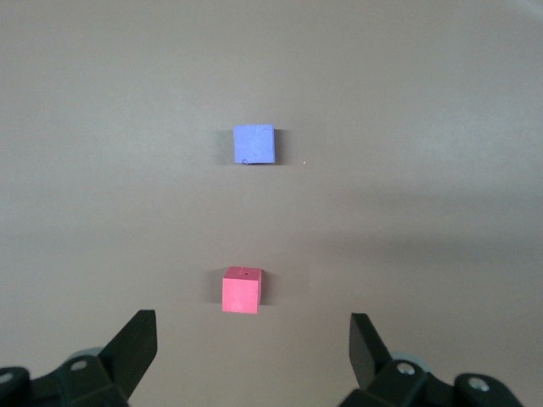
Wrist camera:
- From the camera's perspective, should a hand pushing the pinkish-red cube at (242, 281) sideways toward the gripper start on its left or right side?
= left
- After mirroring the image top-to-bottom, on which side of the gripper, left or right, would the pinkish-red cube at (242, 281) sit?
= left
